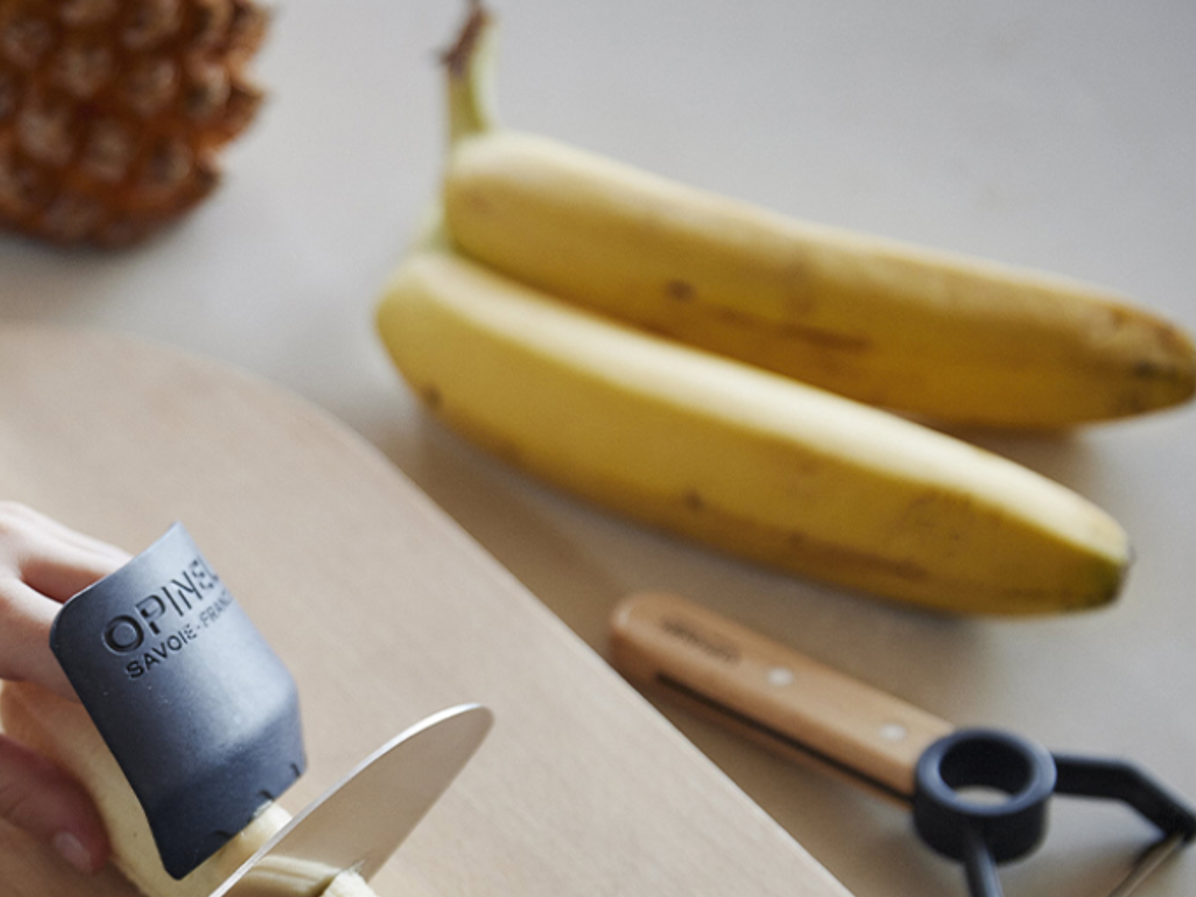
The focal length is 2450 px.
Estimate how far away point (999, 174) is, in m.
0.670
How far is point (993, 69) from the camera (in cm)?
69.8
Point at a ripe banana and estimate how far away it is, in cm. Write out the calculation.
Pixel: (795, 284)
Endpoints: (449, 174), (1184, 400)
Size in the image = √((1184 - 449)² + (400 - 174)²) = 769 px
Actual size ≈ 18.2 cm
Depth = focal length × actual size / size in the image = 2450 × 18.2 / 769 = 58.0 cm
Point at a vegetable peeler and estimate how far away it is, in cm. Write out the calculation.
Pixel: (899, 757)
Endpoints: (615, 610), (1135, 883)
Size in the image = √((1135 - 615)² + (883 - 610)²) = 587 px
Actual size ≈ 12.4 cm
Depth = focal length × actual size / size in the image = 2450 × 12.4 / 587 = 51.8 cm
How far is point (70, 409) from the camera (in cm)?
55.8
